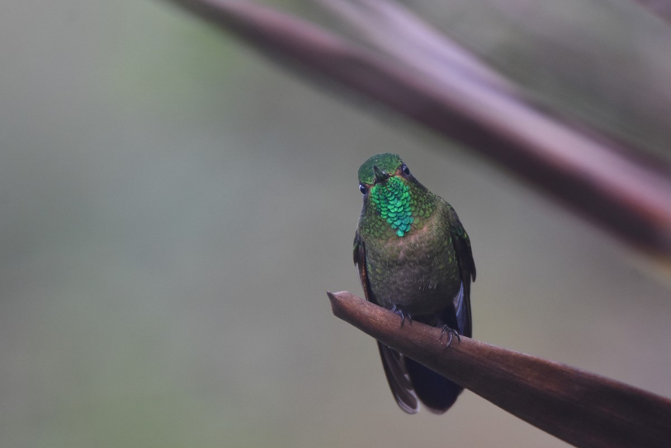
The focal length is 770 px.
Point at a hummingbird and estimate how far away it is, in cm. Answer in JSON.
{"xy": [412, 272], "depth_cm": 24.4}
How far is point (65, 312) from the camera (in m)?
0.33
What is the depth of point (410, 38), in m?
0.28
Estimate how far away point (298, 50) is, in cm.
24.7
